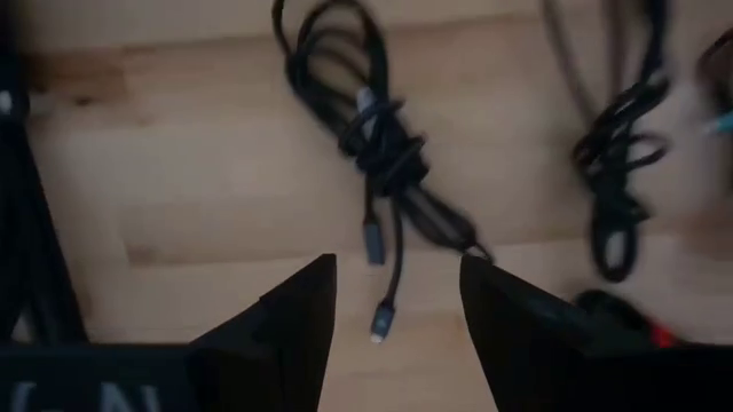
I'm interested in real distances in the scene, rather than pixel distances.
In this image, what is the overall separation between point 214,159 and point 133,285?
4.40 inches

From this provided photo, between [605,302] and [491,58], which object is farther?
[605,302]

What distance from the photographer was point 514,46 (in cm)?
21.7

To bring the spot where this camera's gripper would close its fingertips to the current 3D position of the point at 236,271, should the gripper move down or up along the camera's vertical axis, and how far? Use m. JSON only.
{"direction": "down", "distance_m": 0.024}

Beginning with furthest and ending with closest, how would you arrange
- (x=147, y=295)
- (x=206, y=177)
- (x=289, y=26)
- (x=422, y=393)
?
(x=422, y=393)
(x=147, y=295)
(x=206, y=177)
(x=289, y=26)

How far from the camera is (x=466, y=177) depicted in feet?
0.783

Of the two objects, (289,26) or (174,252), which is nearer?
(289,26)

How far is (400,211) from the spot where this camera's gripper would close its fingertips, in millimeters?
127

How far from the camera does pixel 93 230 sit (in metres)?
0.248

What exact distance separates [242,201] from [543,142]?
0.646 feet

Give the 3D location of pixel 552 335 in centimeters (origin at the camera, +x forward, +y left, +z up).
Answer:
(6.3, -3.1, -2.2)

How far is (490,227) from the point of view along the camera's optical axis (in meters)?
0.248

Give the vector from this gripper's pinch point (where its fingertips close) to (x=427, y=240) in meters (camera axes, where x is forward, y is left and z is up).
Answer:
(0.138, -0.029, -0.002)

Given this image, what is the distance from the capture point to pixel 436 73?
0.727ft

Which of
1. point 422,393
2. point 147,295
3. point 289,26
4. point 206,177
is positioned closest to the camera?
point 289,26

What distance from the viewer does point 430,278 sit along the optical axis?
10.15 inches

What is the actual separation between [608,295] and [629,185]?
7.4cm

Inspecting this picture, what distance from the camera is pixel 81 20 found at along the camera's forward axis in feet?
0.700

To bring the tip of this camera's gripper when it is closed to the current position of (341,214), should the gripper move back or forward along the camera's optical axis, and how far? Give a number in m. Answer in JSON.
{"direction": "forward", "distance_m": 0.136}

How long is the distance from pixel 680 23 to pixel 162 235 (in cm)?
34.7

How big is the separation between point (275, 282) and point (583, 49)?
0.803 ft

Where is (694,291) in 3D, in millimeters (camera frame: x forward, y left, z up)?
(260, -231, -58)

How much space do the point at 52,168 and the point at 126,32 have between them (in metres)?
0.102

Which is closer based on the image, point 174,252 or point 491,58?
point 491,58

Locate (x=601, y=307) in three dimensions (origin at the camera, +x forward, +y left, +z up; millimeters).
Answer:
(241, -153, -64)

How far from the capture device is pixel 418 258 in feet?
0.832

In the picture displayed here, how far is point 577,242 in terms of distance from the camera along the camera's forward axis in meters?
0.250
